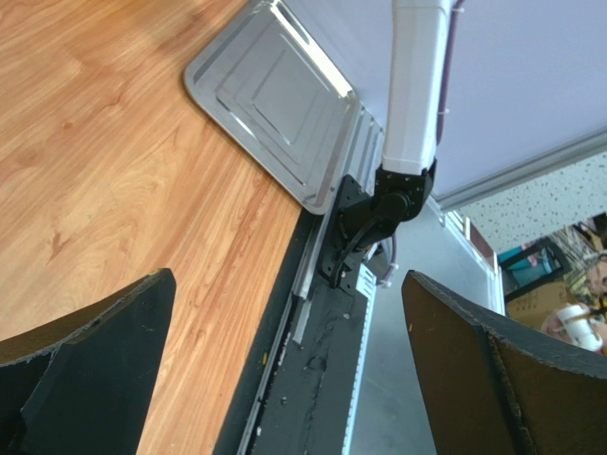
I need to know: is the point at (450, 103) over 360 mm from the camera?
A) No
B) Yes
B
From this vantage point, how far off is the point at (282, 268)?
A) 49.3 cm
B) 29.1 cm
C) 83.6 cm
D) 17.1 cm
A
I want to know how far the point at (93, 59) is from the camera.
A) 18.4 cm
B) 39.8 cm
B
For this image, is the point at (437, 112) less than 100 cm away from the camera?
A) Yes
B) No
A
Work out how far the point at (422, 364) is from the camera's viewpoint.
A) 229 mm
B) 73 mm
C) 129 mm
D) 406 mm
C
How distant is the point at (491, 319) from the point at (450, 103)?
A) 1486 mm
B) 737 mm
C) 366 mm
B
